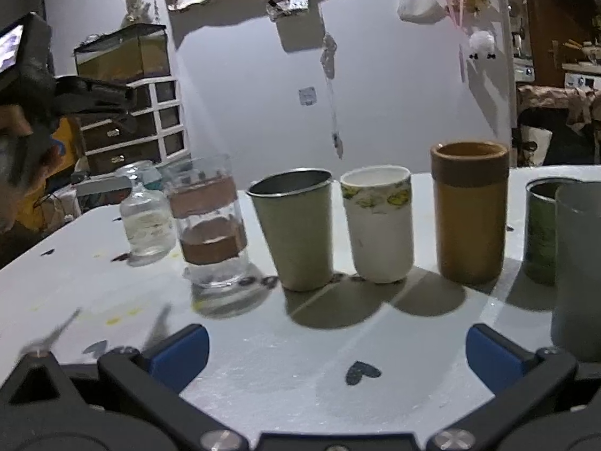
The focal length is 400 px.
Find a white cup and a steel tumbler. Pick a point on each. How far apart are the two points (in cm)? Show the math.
White cup: pixel (379, 223), depth ≈ 32.9 cm
Steel tumbler: pixel (298, 228), depth ≈ 34.1 cm
Gap in the image plane ≈ 6.9 cm
Depth gap = 34.1 - 32.9 = 1.2 cm
Distance = √(gap in the image plane² + depth gap²) = √(6.9² + 1.2²) = 7.0 cm
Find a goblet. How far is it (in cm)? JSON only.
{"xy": [147, 217], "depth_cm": 48.9}
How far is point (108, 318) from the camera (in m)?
0.356
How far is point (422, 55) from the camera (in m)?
1.117
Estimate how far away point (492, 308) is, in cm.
30.4
